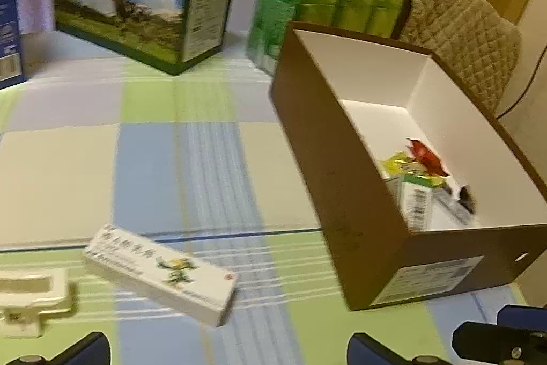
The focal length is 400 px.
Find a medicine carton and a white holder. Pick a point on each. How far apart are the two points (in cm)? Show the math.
Medicine carton: at (162, 274), depth ≈ 31.8 cm
White holder: at (22, 289), depth ≈ 28.8 cm
Offset across the image ≈ 11.2 cm
Depth offset = 31.8 − 28.8 = 3.0 cm
Straight-line distance = √(offset across the image² + depth offset²) = √(11.2² + 3.0²) = 11.6 cm
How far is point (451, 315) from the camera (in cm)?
36.6
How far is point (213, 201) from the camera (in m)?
0.41
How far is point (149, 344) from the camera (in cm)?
30.5
